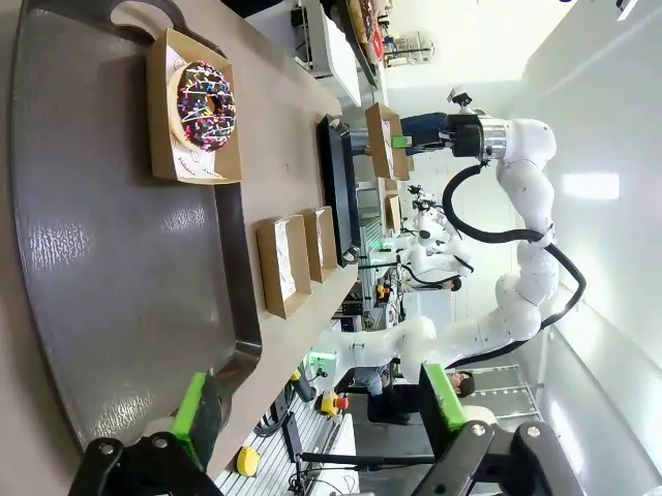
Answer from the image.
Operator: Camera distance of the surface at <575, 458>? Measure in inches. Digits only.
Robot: 101.3
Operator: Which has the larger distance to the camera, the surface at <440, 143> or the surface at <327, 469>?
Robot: surface at <327, 469>
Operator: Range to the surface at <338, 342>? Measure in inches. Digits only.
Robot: 44.9
